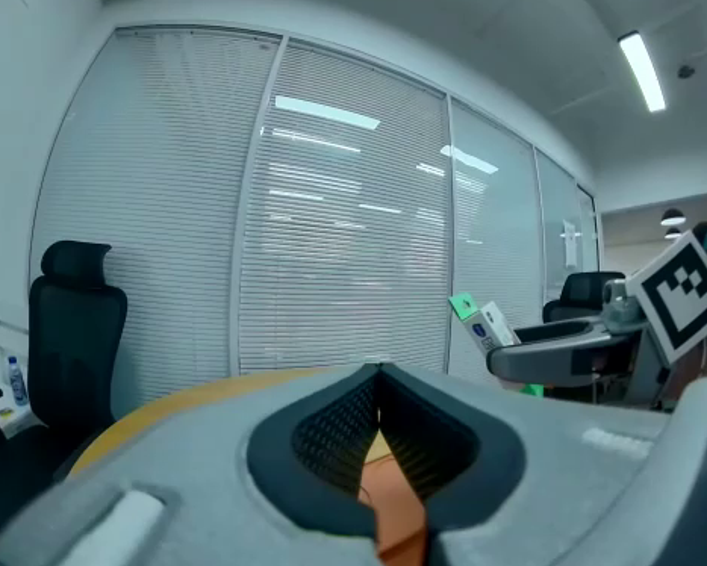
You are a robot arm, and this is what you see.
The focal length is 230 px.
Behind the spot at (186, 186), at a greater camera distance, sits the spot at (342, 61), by 0.144m.
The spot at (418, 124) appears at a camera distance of 1.131m.
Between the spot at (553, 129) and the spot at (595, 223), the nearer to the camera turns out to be the spot at (553, 129).
